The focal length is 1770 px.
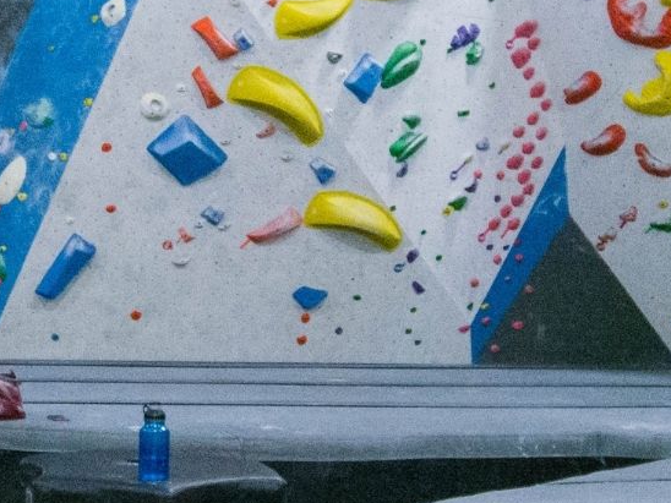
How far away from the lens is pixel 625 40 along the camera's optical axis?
935 centimetres

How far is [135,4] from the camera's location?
8.94m

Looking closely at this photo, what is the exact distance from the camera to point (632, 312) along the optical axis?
9708 millimetres

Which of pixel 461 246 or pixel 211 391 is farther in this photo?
pixel 461 246

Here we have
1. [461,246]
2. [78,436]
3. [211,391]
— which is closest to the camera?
[78,436]

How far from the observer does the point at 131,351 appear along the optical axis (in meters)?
9.04

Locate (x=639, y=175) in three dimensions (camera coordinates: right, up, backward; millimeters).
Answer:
(1595, 406, -9523)

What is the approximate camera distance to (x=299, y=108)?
908cm

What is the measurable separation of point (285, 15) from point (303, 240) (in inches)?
46.1

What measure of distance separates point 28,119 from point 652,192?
3.31 m

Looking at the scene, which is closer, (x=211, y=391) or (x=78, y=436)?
(x=78, y=436)

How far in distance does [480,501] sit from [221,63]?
4.54 meters

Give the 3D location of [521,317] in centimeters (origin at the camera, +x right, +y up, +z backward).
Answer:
(98, -35, -965)

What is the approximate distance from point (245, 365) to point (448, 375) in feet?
3.52

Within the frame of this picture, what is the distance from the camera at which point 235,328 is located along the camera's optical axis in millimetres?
9214

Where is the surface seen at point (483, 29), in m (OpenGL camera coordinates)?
(0.76, 1.16, -9.30)

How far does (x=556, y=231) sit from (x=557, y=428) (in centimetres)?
292

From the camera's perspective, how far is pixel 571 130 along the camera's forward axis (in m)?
9.49

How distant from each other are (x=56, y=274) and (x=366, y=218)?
163cm

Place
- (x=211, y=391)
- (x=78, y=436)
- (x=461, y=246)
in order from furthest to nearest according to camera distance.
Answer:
(x=461, y=246), (x=211, y=391), (x=78, y=436)

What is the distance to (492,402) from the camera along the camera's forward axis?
24.9 feet

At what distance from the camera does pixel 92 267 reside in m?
8.97
